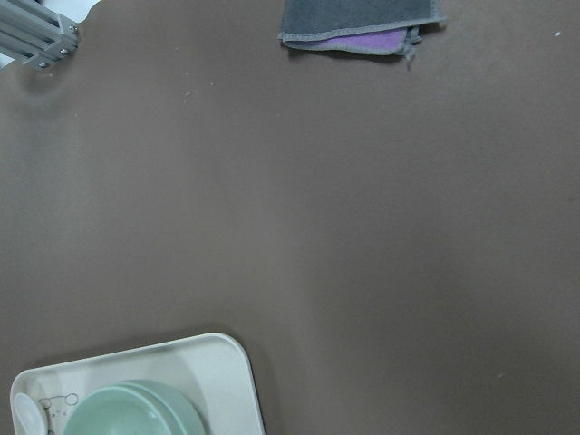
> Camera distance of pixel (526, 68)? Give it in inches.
about 12.4 inches
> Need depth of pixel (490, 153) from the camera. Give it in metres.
about 0.321 metres
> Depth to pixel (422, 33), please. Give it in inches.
about 13.5 inches
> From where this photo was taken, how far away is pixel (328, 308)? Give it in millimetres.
about 360 millimetres
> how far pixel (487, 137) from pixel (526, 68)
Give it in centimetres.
about 5.8 centimetres
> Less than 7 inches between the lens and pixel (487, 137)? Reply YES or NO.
NO
